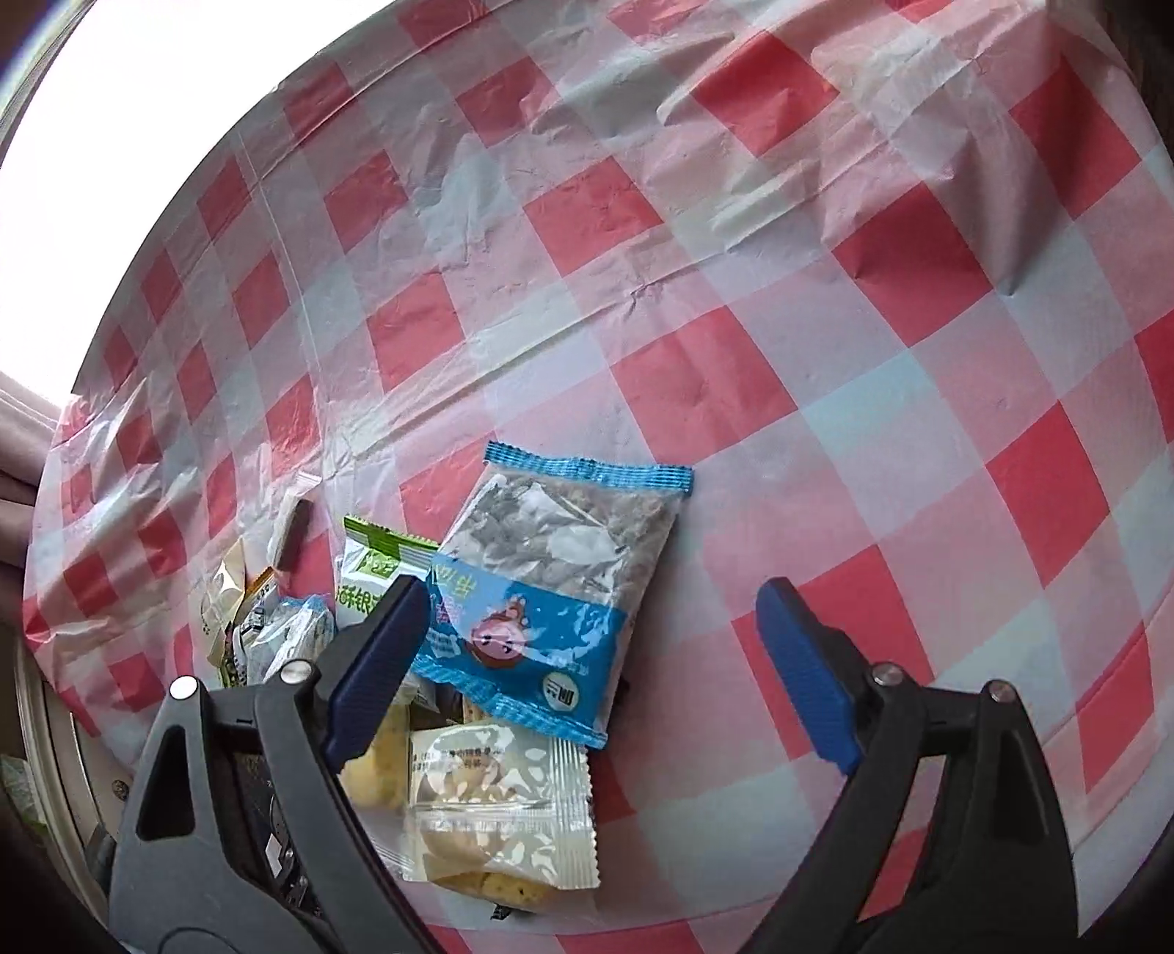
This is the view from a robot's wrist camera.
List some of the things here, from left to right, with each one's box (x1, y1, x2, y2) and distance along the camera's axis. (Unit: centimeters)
- white blue snack packet: [241, 595, 335, 685]; 15.6 cm
- green snack packet: [335, 516, 439, 711]; 16.3 cm
- yellow packaged bread: [339, 704, 409, 809]; 11.6 cm
- blue snack bag: [412, 442, 693, 748]; 13.5 cm

